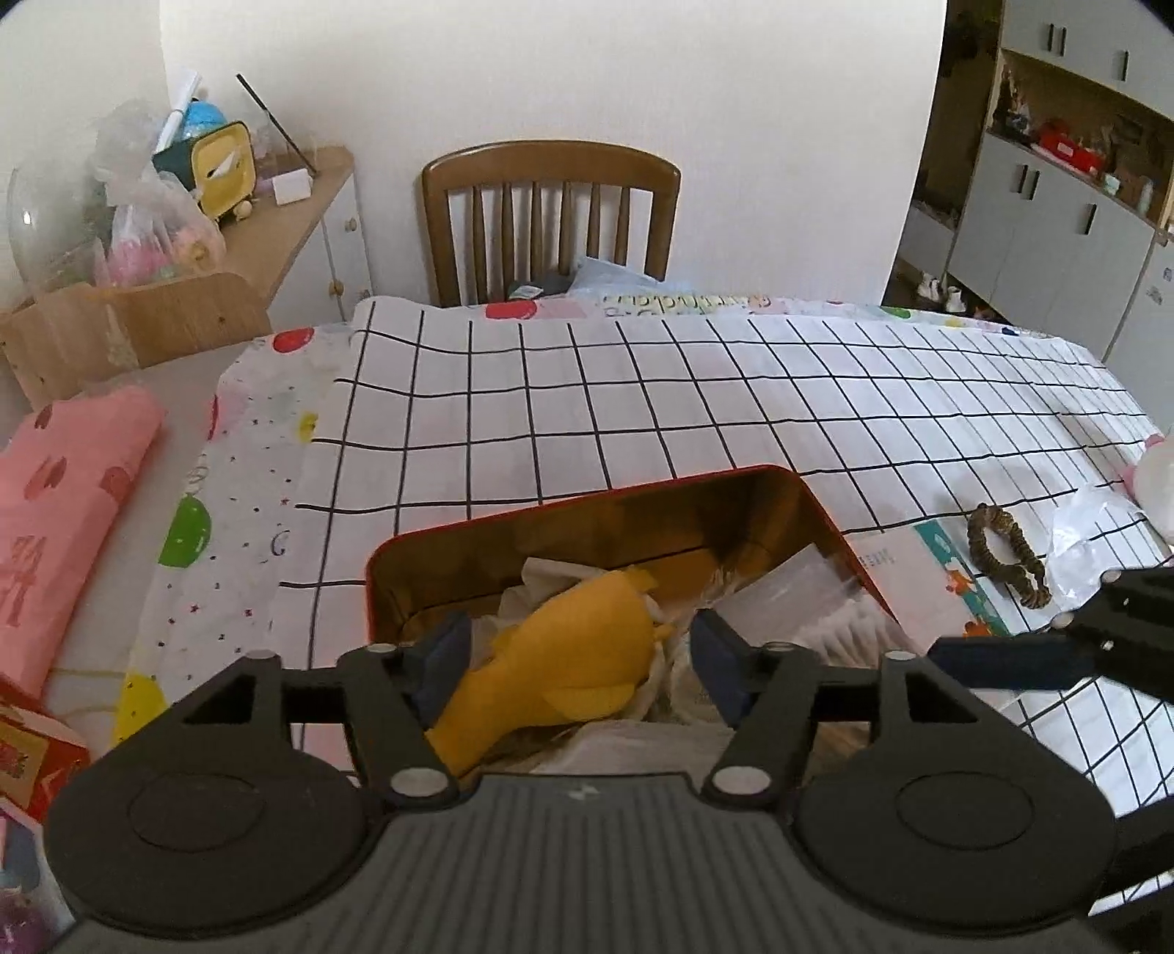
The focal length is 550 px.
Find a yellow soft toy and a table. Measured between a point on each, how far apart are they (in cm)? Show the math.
Yellow soft toy: at (558, 672), depth ≈ 16.5 cm
Table: at (661, 381), depth ≈ 36.9 cm
Difference across the image ≈ 14.4 cm
Depth difference = 36.9 - 16.5 = 20.4 cm
Total distance = √(difference across the image² + depth difference²) = √(14.4² + 20.4²) = 25.0 cm
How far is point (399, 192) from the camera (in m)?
0.888
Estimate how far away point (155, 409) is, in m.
0.308
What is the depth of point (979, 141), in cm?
167.1
